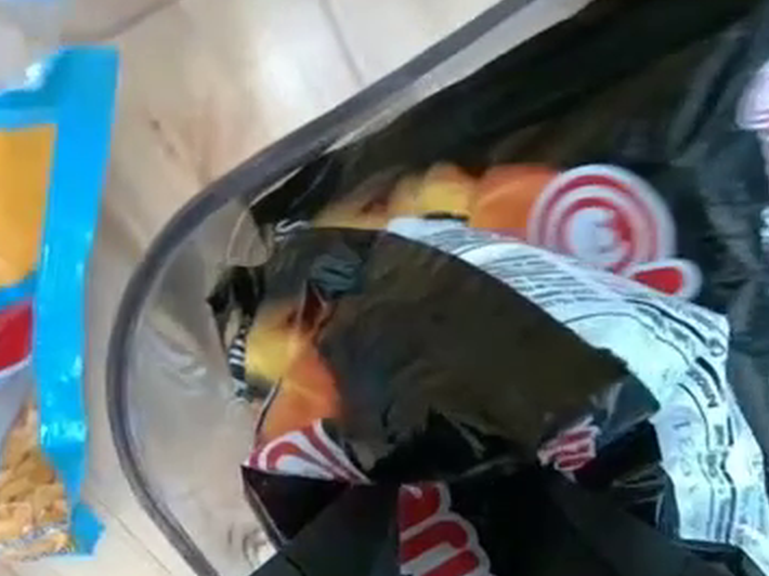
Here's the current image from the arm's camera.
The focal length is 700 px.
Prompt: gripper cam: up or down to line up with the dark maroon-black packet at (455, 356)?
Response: Up.

